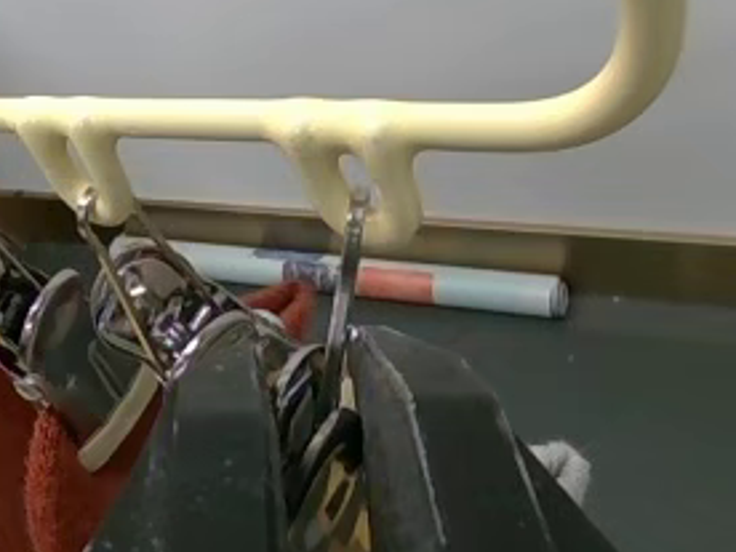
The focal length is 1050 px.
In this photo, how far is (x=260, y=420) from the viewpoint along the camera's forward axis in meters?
0.080

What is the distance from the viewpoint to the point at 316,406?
0.098 meters

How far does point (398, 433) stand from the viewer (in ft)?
0.269

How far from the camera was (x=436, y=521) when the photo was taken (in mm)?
71

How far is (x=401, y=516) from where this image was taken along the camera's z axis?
0.252 ft

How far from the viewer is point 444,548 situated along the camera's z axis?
69 millimetres

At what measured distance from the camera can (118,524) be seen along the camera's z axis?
0.071 meters
